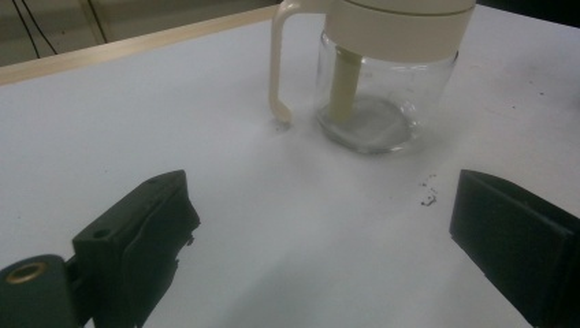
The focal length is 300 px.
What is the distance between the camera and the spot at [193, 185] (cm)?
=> ~18.2 centimeters
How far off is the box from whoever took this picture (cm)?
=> no box in this image
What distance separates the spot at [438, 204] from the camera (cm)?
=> ~17.7 centimeters
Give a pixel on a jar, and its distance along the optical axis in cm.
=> [387, 82], 17.1 centimeters
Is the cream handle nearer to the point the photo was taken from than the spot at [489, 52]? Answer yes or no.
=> yes
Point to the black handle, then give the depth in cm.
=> not visible
